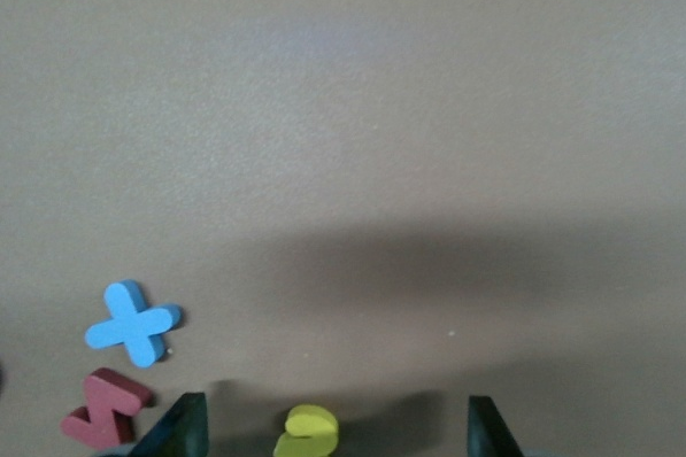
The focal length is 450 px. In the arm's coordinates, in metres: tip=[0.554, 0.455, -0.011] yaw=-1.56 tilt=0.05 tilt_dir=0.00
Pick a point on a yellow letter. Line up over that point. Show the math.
Yellow letter: pixel (306, 440)
Spot straight below the gripper: (341, 405)
Error right in the image: about -0.012 m
Error up in the image: about -0.007 m
Image right, in the arm's axes = (cos(yaw), sin(yaw)) = (cos(-1.56), sin(-1.56)) = (0.011, -1.000)
Image up, in the arm's axes = (-sin(yaw), cos(yaw)) = (1.000, 0.011)
Move = error right * image right + error up * image up = -0.012 * (0.011, -1.000) + (-0.007) * (1.000, 0.011) = (-0.007, 0.012) m
Target = tip + move = (0.554, 0.455) + (-0.007, 0.012) = (0.547, 0.467) m
Length of the move = sqrt((-0.007)^2 + 0.012^2) = 0.014 m
Lined up to begin with (within 0.02 m)? 0.014 < 0.02, so yes
